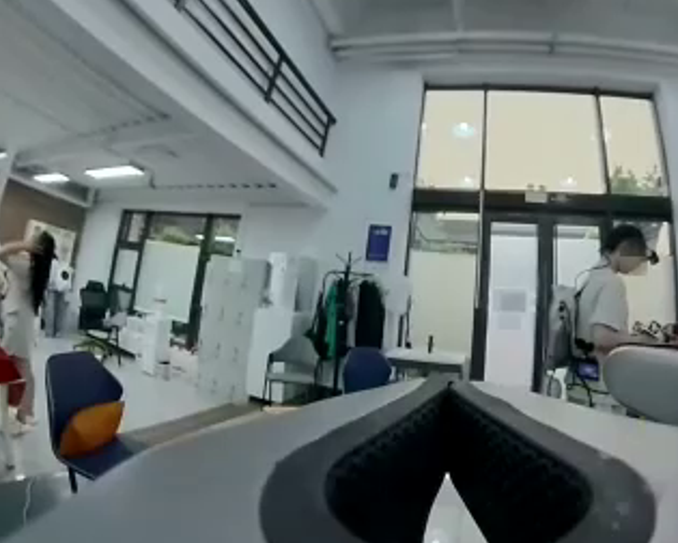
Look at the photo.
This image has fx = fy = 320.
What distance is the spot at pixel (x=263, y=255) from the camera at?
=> 4.59 m.
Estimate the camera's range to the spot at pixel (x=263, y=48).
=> 2.88 m.
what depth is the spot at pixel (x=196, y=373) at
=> 4.33 m.
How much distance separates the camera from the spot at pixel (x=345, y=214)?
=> 4.17 m.
